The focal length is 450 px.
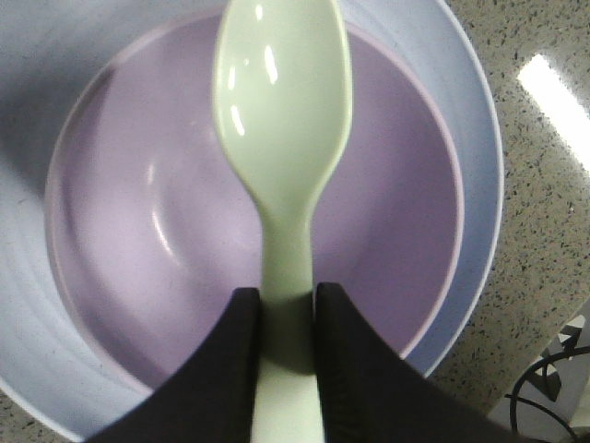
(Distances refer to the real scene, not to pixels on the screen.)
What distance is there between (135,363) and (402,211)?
11.0 centimetres

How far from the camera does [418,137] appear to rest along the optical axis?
0.164 m

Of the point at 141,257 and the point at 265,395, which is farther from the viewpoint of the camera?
the point at 141,257

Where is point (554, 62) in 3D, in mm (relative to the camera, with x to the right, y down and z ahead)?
(142, -74, 240)

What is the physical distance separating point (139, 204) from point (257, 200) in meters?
0.086

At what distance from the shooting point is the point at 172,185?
0.631ft

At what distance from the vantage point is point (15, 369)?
165 mm

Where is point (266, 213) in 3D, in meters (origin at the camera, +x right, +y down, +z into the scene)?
(-0.004, 0.003, 0.112)

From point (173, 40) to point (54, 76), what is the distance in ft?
0.198

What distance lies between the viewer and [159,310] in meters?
0.172

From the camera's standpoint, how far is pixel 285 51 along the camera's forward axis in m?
0.116

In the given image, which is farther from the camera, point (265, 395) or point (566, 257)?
point (566, 257)

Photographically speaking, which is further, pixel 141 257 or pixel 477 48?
pixel 477 48

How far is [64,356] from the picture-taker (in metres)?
0.177

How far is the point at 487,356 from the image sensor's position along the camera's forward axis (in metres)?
0.243

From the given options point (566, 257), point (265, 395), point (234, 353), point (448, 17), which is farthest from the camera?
point (566, 257)

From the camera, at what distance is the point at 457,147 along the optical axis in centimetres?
20.9

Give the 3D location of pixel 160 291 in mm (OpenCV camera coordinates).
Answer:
(-48, 35, 178)

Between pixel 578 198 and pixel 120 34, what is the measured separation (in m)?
0.245

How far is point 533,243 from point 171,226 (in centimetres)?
19.0

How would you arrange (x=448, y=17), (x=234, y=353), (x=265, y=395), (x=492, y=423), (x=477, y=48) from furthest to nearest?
(x=477, y=48)
(x=448, y=17)
(x=265, y=395)
(x=234, y=353)
(x=492, y=423)

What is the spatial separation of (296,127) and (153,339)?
0.308ft

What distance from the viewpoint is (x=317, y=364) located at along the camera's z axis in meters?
0.109
